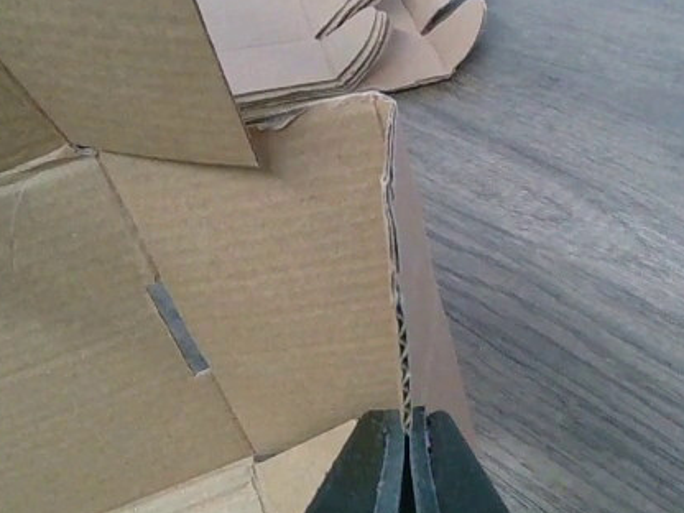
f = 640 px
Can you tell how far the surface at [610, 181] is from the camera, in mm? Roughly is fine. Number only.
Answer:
283
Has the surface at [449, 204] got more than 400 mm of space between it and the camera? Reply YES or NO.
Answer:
NO.
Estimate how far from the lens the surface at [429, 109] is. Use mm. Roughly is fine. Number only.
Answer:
339
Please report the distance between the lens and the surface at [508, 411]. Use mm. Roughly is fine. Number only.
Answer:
218
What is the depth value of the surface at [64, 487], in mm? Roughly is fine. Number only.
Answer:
178
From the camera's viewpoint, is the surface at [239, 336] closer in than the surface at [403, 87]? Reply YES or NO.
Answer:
YES.
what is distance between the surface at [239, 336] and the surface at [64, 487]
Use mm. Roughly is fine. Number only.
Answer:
67
